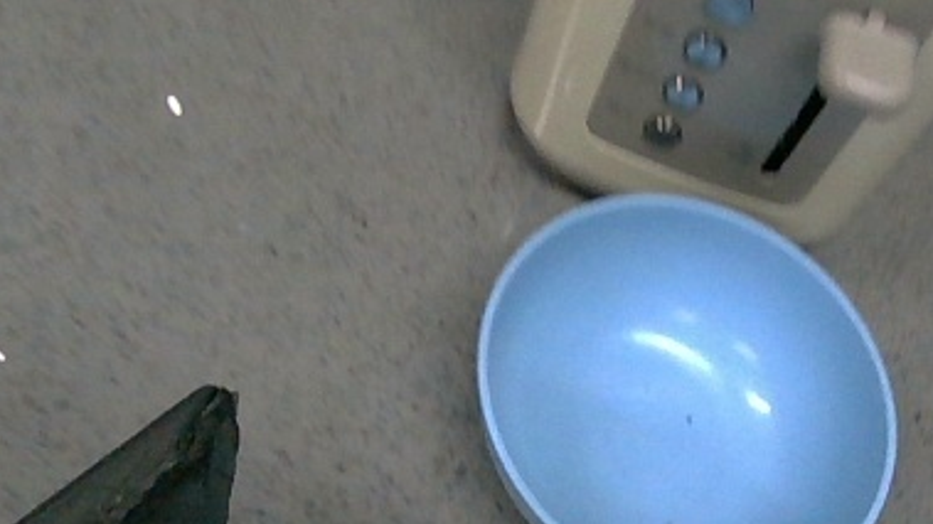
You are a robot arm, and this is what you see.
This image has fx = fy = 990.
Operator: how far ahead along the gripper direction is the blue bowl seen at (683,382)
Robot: 8.1 inches
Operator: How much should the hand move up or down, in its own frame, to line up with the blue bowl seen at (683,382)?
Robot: down 6.1 inches
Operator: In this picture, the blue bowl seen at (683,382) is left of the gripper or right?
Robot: right
